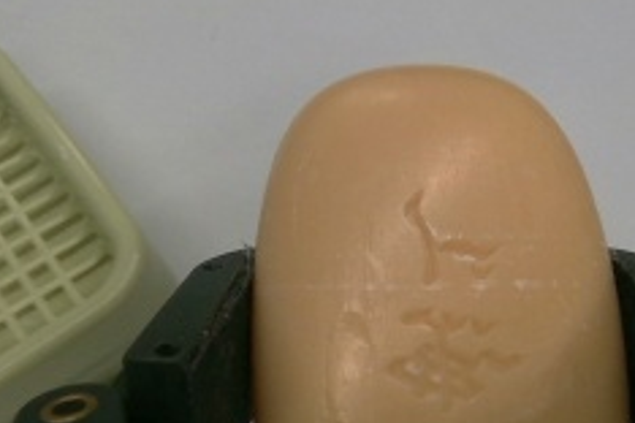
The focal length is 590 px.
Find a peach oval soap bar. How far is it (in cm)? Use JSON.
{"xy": [443, 405], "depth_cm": 7.3}
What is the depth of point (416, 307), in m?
0.077
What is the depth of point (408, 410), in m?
0.073
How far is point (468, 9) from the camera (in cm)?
25.4
